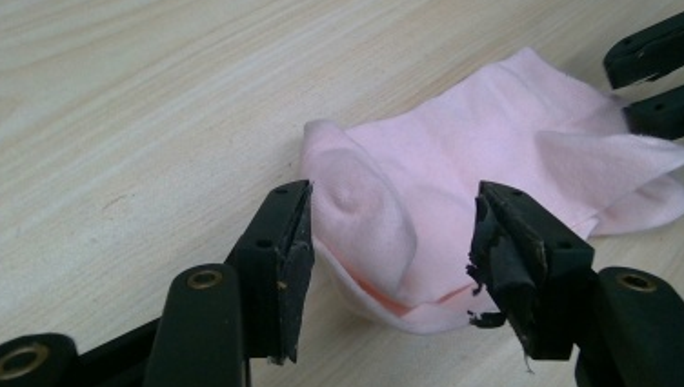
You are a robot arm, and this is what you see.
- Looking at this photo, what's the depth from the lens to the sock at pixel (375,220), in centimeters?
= 11.8
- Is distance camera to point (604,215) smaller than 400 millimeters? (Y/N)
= Y
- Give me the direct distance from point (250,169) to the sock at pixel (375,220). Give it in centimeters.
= 6.9
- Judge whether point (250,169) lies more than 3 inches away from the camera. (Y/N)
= Y
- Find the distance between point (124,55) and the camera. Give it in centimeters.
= 17.6
